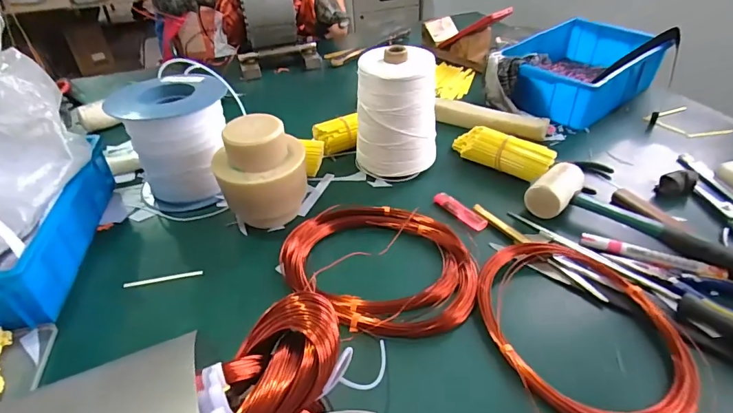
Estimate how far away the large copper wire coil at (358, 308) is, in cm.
47.0
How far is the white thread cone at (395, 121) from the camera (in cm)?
59.4
